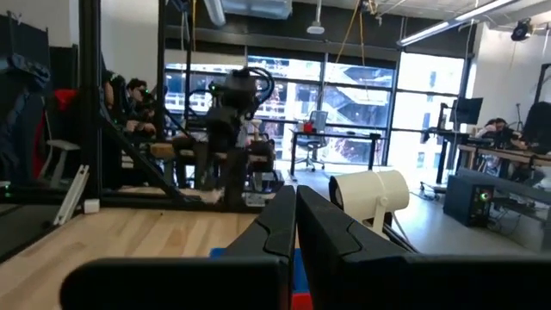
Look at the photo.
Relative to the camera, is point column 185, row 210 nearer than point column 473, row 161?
Yes.

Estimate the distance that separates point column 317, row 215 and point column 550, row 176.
Approximately 3.62 metres.

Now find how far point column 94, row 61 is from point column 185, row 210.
Approximately 0.42 metres.

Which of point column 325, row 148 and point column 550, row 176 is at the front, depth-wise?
Point column 550, row 176.

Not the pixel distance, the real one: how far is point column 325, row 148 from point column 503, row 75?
Approximately 2.60 metres.

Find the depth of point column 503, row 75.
Approximately 3.81 metres.

